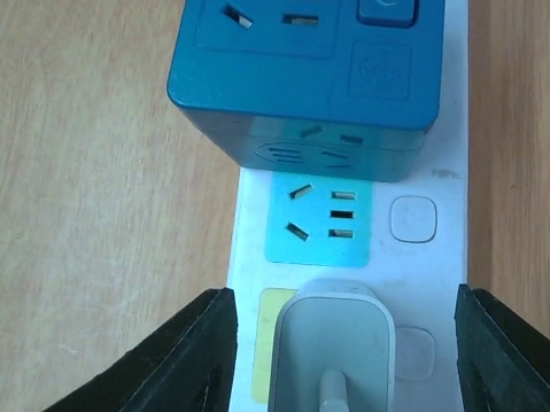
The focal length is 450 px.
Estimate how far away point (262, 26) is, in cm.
10.0
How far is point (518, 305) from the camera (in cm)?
17.2
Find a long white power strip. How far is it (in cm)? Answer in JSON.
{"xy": [416, 270], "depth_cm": 14.6}
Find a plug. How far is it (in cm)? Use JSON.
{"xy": [306, 69], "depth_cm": 9.7}
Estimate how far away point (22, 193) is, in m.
0.180
